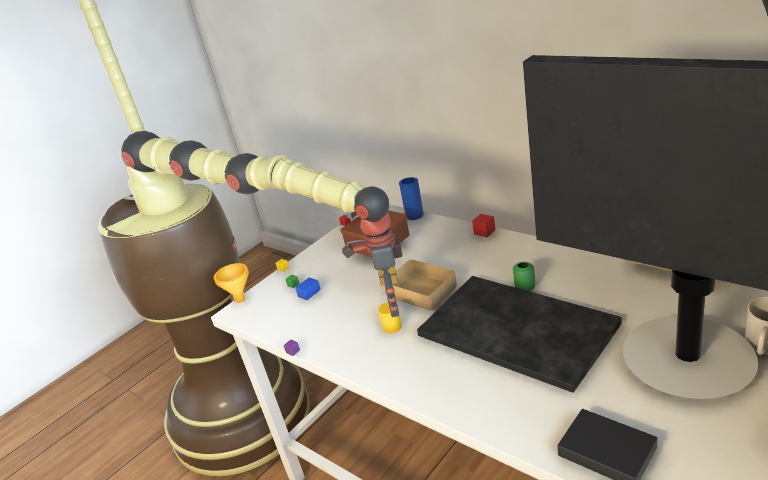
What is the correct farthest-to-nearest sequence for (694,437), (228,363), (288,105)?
(288,105)
(228,363)
(694,437)

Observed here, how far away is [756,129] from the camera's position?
104.0 cm

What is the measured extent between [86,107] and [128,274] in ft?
4.125

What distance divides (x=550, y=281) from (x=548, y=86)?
64.9 centimetres

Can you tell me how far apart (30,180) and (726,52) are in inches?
104.65

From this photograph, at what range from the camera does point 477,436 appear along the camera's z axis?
1323mm

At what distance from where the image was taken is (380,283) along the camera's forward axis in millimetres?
1691

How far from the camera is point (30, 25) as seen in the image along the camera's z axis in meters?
2.635

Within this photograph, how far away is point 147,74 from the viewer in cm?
306.1

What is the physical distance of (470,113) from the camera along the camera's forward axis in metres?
2.405

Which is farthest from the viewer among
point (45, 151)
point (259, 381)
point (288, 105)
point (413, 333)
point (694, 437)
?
point (288, 105)

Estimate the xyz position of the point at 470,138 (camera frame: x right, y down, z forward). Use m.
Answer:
(0.332, -0.389, 2.465)

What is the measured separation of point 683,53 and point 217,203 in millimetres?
1474

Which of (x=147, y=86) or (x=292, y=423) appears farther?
(x=147, y=86)

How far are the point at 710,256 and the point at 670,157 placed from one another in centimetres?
20.8

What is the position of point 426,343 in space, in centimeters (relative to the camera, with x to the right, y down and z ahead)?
(10.6, 25.8, 160.3)

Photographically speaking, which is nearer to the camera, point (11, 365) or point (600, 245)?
point (600, 245)

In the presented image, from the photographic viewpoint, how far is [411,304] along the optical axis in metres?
1.750

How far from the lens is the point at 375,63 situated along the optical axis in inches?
101.64

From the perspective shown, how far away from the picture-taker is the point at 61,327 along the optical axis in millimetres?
2988

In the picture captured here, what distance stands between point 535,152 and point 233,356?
140.1 centimetres

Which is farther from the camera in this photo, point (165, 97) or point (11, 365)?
point (165, 97)

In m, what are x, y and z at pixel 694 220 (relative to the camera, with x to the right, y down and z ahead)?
(0.573, -0.036, 1.186)
